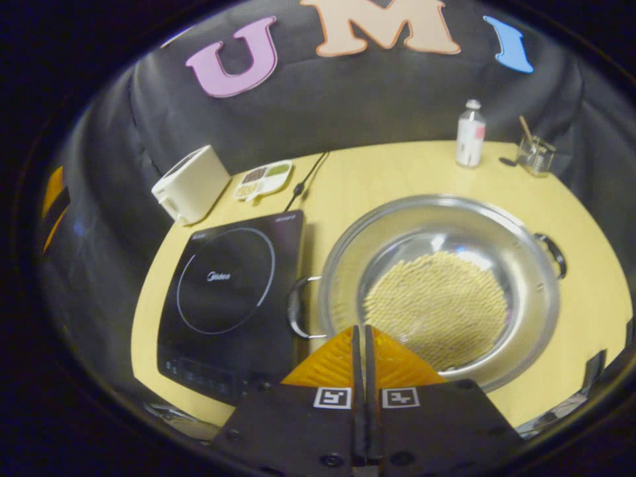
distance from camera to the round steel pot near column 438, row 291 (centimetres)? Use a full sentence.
The round steel pot near column 438, row 291 has a depth from the camera of 23.2cm.

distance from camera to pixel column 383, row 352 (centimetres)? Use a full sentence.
The estimated depth of pixel column 383, row 352 from the camera is 9.9cm.

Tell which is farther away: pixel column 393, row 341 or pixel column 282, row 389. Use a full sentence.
Depth comparison of pixel column 393, row 341 and pixel column 282, row 389: the farther is pixel column 393, row 341.

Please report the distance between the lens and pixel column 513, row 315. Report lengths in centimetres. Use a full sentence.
Measured from the camera, pixel column 513, row 315 is 15.9cm away.

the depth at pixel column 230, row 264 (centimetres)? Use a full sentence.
The camera sees pixel column 230, row 264 at a depth of 31.3cm.

